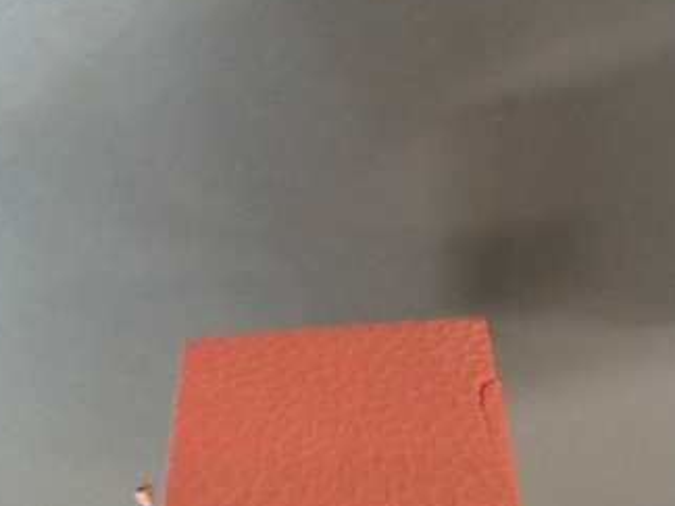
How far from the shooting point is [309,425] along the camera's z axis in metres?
0.131

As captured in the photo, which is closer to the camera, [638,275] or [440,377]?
[440,377]

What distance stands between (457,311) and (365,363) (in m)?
0.102

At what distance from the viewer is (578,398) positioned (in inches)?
9.74

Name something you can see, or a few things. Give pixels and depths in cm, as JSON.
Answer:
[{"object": "orange block", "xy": [336, 502], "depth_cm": 12.1}]

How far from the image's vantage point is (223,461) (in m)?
0.128

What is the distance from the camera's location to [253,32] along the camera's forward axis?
0.194 meters

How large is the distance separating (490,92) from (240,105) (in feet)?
0.209

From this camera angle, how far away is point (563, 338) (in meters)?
0.232

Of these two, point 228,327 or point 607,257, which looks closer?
point 607,257

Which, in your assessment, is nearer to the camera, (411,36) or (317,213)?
(411,36)

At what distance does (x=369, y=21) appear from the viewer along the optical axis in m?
0.184

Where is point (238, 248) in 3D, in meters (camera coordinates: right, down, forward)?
(-0.029, -0.001, 0.242)

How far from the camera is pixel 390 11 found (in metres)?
0.181

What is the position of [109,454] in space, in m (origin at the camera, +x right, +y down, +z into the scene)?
(-0.094, 0.084, 0.340)

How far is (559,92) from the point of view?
0.600 ft

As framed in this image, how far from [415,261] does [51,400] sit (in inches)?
6.82

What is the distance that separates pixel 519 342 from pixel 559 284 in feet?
0.088
